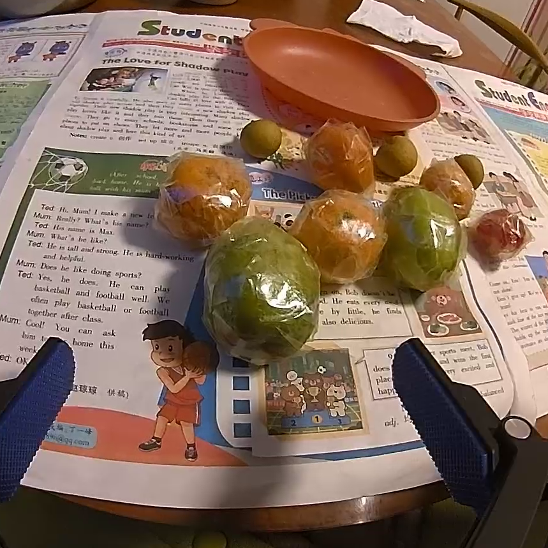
the green fruit at column 261, row 300 grasp width (meters): 0.04
far object the napkin at column 388, row 21 vs the orange plate: napkin
